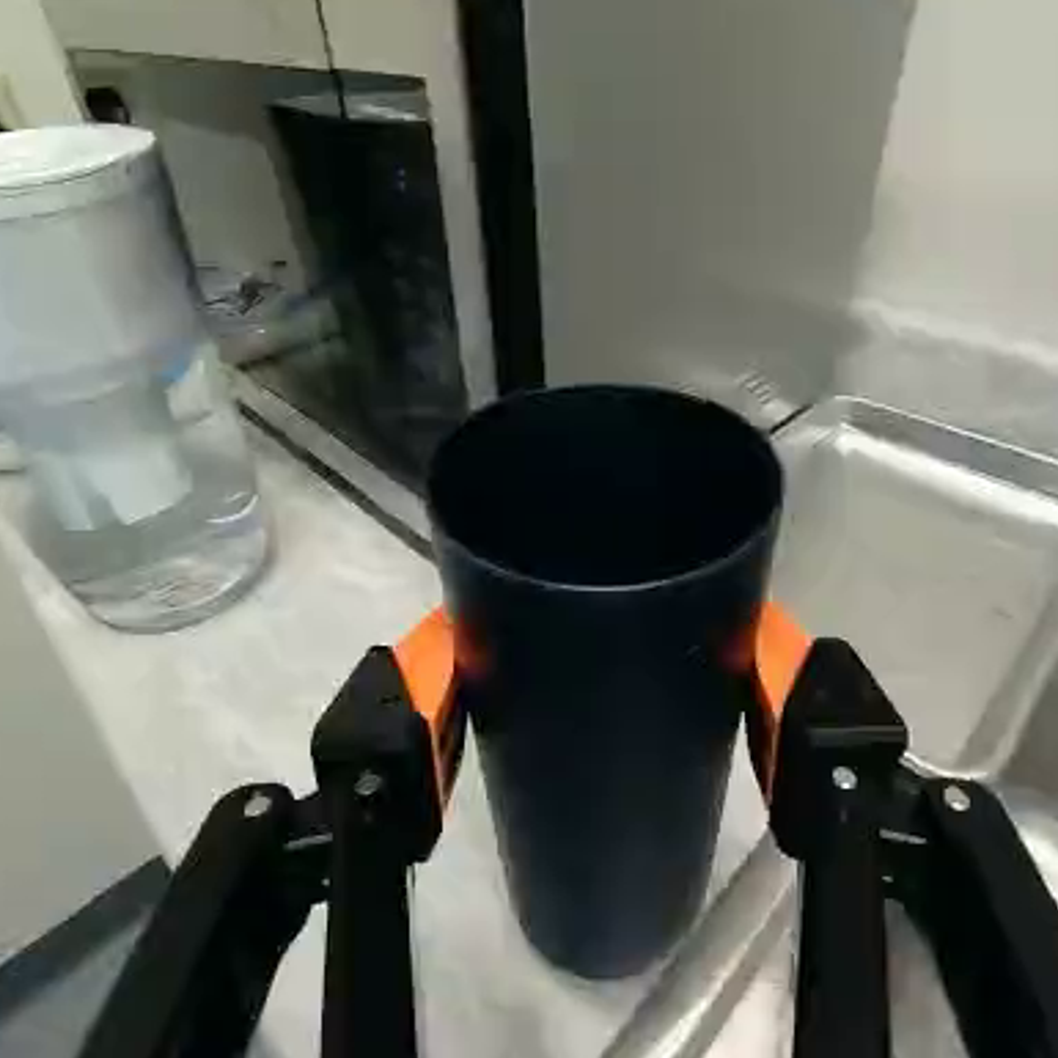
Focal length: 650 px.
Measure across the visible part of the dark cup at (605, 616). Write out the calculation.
Actual size ≈ 17.0 cm
Endpoints: (605, 386), (605, 979)
Size in the image = 979 - 386 = 593 px
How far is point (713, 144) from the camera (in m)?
0.33
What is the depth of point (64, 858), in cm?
92.0
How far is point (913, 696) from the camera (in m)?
0.35
